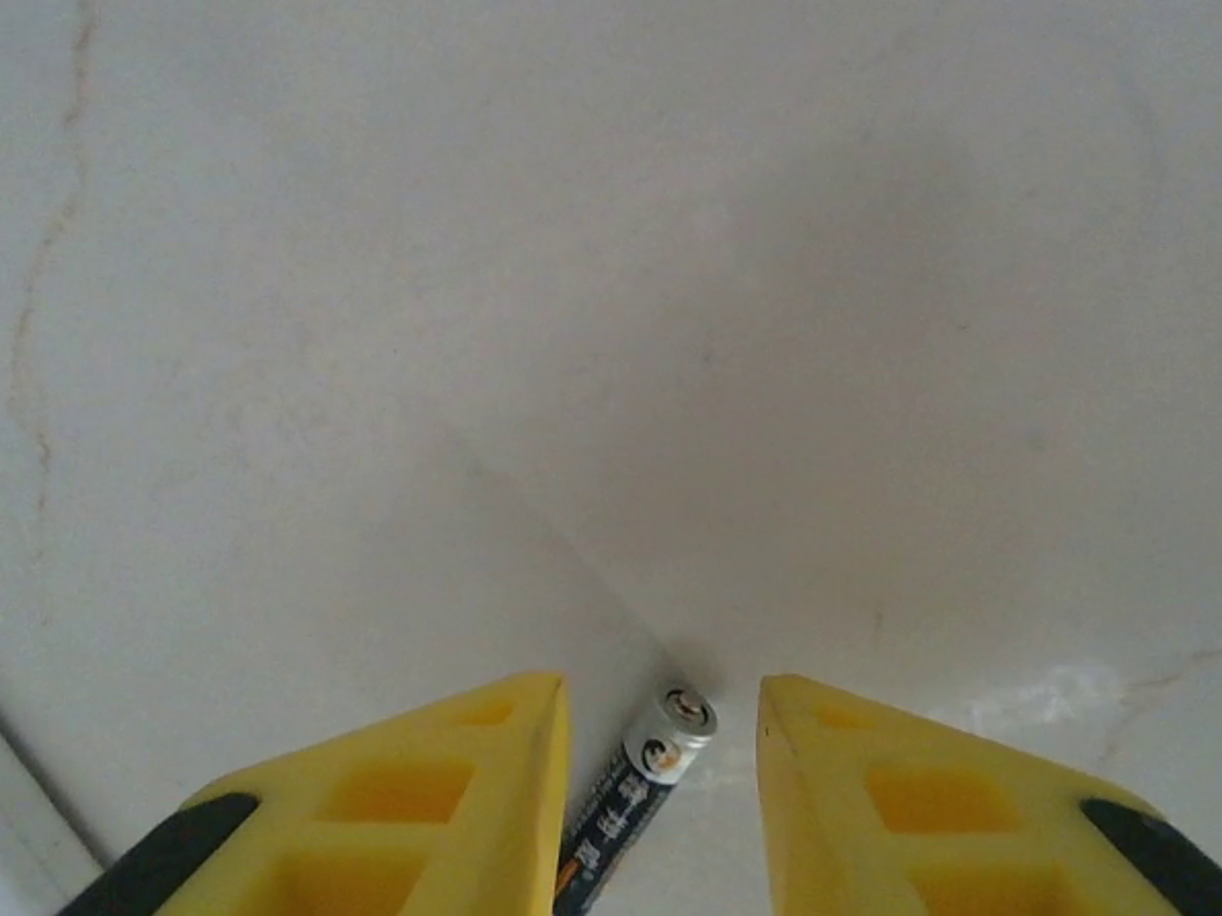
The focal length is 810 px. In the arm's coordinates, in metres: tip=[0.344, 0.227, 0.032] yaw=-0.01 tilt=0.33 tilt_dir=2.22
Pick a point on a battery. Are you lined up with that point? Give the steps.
Battery: at (672, 730)
Spot straight below the gripper: (690, 642)
Gap right in the image ≈ -0.002 m
Gap up in the image ≈ -0.011 m
Image right, in the arm's axes = (cos(yaw), sin(yaw)) = (cos(-0.01), sin(-0.01)) = (1.000, -0.010)
Image up, in the arm's axes = (-sin(yaw), cos(yaw)) = (0.010, 1.000)
Move = gap right · image right + gap up · image up = -0.002 · (1.000, -0.010) + (-0.011) · (0.010, 1.000) = (-0.002, -0.011) m
New position = tip + move = (0.344, 0.227) + (-0.002, -0.011) = (0.342, 0.216) m
Length of the move = √((-0.002)² + (-0.011)²) = 0.011 m
Lined up (within 0.02 m)? 0.011 < 0.02, so yes
